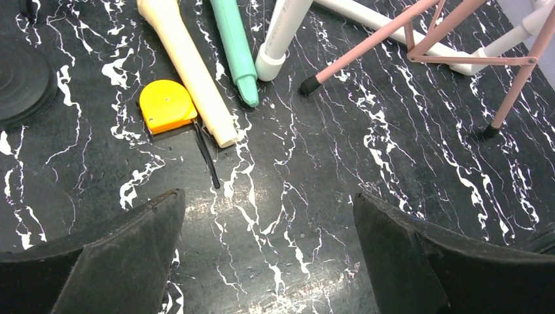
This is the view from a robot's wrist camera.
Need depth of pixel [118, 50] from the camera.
The depth is 34.6cm.
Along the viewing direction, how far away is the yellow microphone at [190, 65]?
The depth is 33.2cm.
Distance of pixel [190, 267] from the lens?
Estimated at 29.0cm.
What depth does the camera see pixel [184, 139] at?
Close to 33.3cm.
